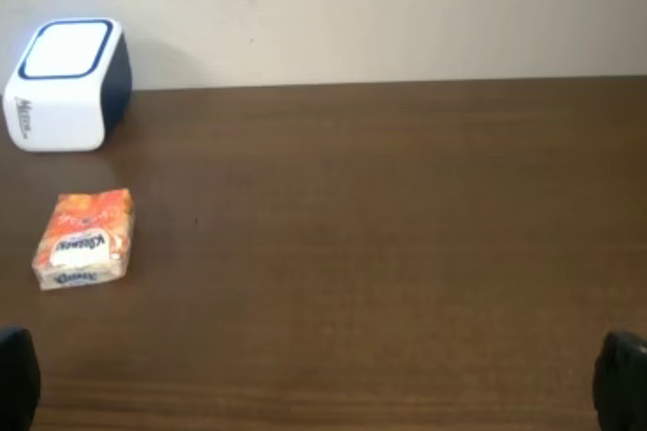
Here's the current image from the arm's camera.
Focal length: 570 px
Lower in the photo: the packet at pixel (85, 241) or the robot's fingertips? The robot's fingertips are lower in the photo.
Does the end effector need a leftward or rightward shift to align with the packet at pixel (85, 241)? Left, no doubt.
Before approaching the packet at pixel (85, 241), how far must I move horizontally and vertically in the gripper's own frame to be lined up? Shift 14.7 cm left and 13.3 cm down.
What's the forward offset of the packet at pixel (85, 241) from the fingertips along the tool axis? Looks like 23.3 cm.
